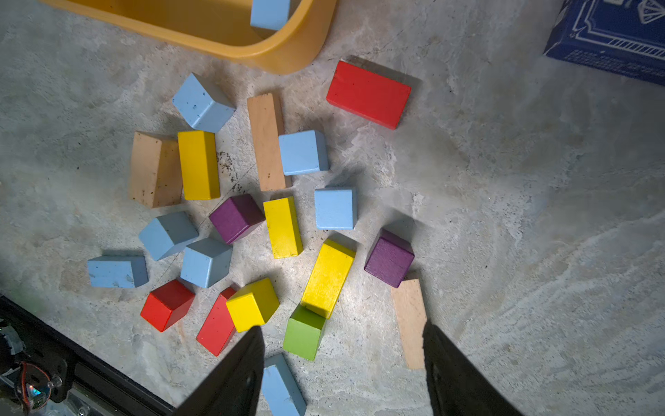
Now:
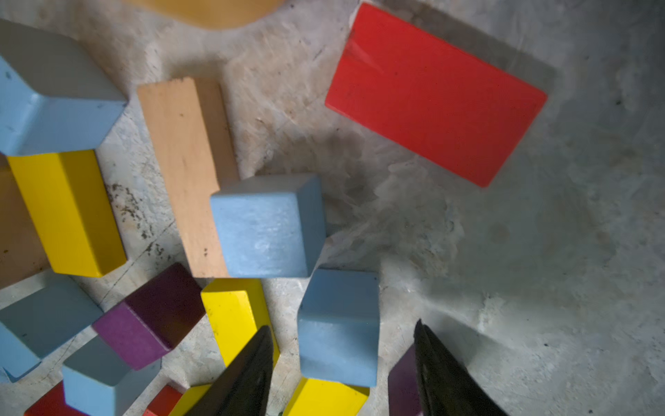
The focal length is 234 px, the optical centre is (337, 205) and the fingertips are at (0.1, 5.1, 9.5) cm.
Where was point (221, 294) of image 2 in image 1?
[274, 201]
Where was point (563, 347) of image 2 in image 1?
[460, 222]
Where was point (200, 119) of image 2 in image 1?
[273, 110]
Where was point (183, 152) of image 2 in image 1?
[263, 125]
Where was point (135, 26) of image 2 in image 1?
[244, 77]
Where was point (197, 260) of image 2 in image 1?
[264, 181]
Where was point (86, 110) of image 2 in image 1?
[222, 110]
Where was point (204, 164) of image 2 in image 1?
[273, 131]
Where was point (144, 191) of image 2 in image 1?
[236, 154]
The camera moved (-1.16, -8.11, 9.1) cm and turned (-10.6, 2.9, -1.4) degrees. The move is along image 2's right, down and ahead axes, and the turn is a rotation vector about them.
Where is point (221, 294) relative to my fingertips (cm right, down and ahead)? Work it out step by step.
Match in image 1: (274, 201)
Lens distortion: small
Without the rotation = (274, 201) rotated by (10.6, -2.9, 1.4) degrees = (260, 155)
Shift in y = 155 − 294 = -139 px
Pixels from centre = 155 − 205 = -50 px
Depth = (focal length × move down − pixels from centre × move ahead) ÷ shift = (234 × (-8.11) − (-50) × 9.1) ÷ (-139) = (-1897.74 − (-455)) ÷ (-139) = -1442.74 ÷ (-139) = 10.4 cm
Right of the camera ≈ -5.2 cm
Down from the camera ≈ 3.7 cm
From the fingertips = (right, down, depth) − fingertips = (-5.2, 3.7, 10.4) − (0.1, 5.1, 9.5) = (-5.3, -1.4, 0.9) cm
Would closing now pinch that exact spot? no
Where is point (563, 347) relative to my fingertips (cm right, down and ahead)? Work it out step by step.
Match in image 1: (460, 222)
Lens distortion: small
Without the rotation = (460, 222) rotated by (10.6, -2.9, 1.4) degrees = (446, 181)
Shift in y = 181 − 347 = -166 px
Pixels from centre = 181 − 205 = -24 px
Depth = (focal length × move down − pixels from centre × move ahead) ÷ shift = (234 × (-8.11) − (-24) × 9.1) ÷ (-166) = (-1897.74 − (-218.4)) ÷ (-166) = -1679.34 ÷ (-166) = 10.1 cm
Right of the camera ≈ 9.8 cm
Down from the camera ≈ 5.8 cm
From the fingertips = (right, down, depth) − fingertips = (9.8, 5.8, 10.1) − (0.1, 5.1, 9.5) = (9.7, 0.7, 0.6) cm
Would closing now pinch that exact spot? no
